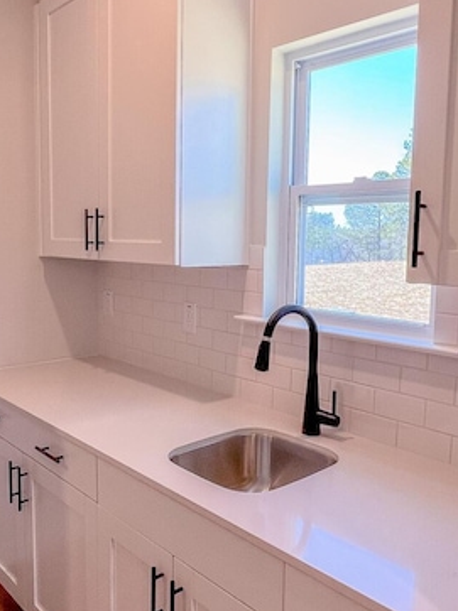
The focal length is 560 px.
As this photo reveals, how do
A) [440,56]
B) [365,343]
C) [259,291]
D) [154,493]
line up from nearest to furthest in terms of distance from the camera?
[440,56], [154,493], [365,343], [259,291]

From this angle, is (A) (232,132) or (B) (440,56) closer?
(B) (440,56)

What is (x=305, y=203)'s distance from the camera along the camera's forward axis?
188cm

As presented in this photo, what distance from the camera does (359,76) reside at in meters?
1.72

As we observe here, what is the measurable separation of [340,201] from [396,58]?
1.42 ft

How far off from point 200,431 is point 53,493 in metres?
0.53

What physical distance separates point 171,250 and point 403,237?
27.2 inches

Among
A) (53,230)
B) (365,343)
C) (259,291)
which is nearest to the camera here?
(365,343)

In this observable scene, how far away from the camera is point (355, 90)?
1.73 meters

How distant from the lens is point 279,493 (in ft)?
4.27

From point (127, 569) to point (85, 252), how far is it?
1162mm

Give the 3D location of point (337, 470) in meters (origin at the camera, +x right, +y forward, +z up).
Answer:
(0.27, 1.45, -0.41)

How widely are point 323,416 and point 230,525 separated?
605mm

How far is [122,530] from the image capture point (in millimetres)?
1482

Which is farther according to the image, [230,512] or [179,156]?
[179,156]

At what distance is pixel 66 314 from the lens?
261 cm

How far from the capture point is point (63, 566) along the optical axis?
5.80 feet

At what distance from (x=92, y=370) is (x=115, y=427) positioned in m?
0.80

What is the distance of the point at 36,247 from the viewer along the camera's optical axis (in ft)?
8.09

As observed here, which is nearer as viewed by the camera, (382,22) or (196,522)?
(196,522)

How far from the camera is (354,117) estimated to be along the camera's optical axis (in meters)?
1.74

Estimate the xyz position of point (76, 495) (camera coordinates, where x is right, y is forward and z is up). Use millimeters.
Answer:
(-455, 1651, -559)

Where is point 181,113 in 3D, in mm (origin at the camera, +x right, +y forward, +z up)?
(-151, 1710, 590)
